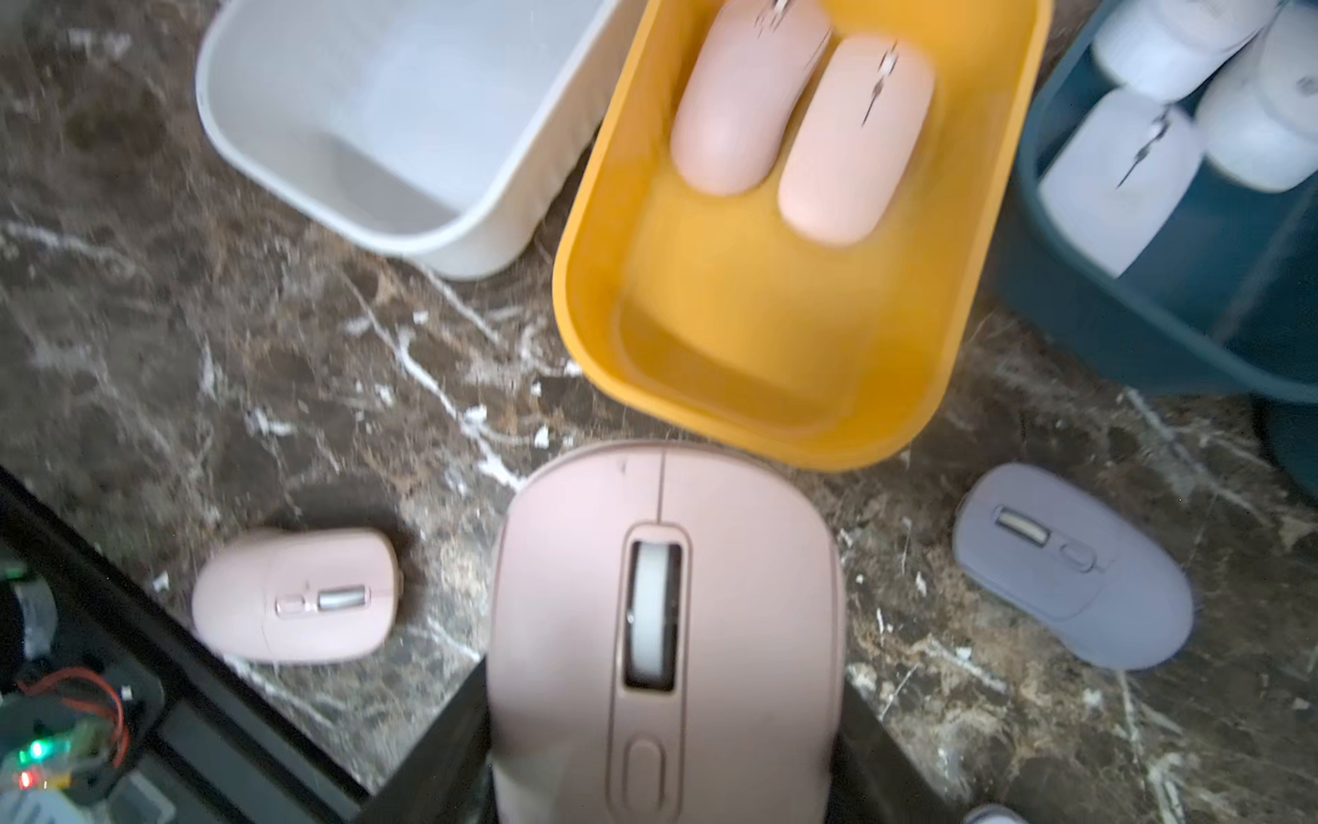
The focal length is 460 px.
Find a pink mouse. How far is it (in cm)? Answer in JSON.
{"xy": [766, 44], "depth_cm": 22.9}
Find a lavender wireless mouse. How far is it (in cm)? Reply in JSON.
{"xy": [1045, 547], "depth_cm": 20.3}
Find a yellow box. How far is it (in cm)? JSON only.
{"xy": [784, 345], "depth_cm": 25.0}
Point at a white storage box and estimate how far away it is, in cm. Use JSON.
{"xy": [414, 118], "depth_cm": 27.6}
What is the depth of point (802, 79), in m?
0.23
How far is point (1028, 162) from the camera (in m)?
0.19
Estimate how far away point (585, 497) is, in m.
0.07
